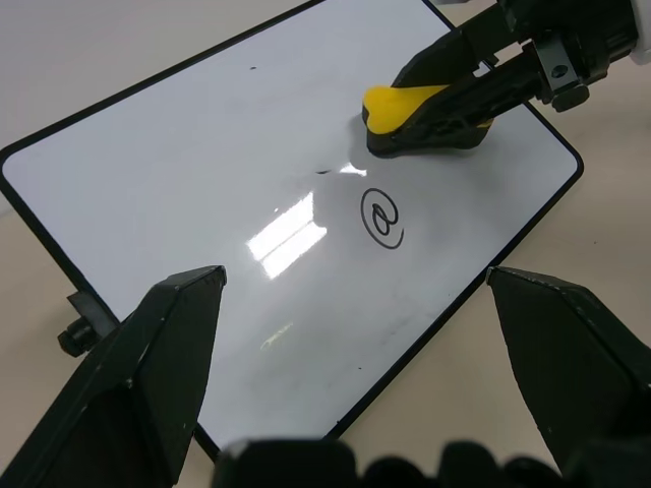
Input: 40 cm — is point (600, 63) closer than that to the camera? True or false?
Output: true
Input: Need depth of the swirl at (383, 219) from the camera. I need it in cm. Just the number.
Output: 21.4
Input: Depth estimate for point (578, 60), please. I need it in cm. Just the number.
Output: 16.4
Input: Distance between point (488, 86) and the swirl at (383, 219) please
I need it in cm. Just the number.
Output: 7.9
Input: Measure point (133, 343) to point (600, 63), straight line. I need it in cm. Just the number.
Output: 19.9
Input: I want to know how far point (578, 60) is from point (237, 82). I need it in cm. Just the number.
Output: 16.5
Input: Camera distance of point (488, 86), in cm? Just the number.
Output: 17.9
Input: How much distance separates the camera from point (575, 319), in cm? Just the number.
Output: 7.1
